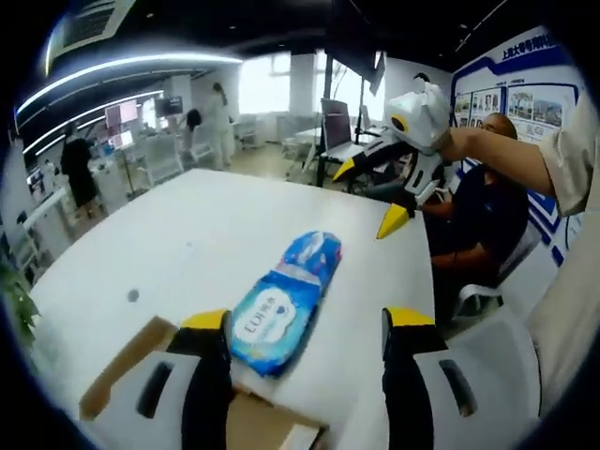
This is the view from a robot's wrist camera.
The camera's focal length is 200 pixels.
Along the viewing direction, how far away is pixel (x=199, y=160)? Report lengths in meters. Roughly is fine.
roughly 2.73 m
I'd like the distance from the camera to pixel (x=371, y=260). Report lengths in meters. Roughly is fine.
roughly 0.45 m
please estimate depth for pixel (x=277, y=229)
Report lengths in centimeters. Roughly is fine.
roughly 53 cm
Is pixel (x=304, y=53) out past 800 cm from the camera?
no
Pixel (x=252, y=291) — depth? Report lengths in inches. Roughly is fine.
roughly 12 in
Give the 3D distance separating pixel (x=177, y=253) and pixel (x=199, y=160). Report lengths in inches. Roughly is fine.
roughly 115 in
